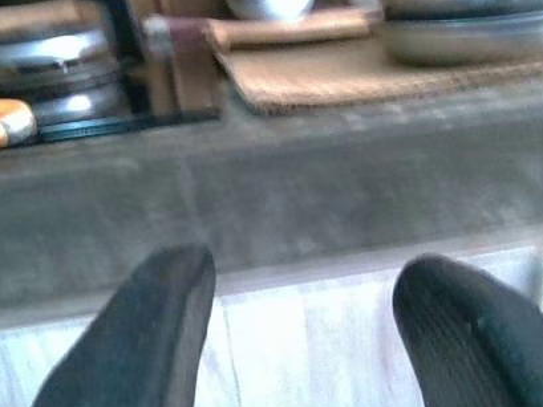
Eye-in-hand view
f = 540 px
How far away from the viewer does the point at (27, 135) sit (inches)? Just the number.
11.6

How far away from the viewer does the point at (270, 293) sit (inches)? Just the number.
12.2

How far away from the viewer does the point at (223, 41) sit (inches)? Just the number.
19.6

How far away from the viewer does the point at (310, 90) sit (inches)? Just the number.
12.4

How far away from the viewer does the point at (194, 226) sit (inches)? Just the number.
11.2

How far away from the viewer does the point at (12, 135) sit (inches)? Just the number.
11.2

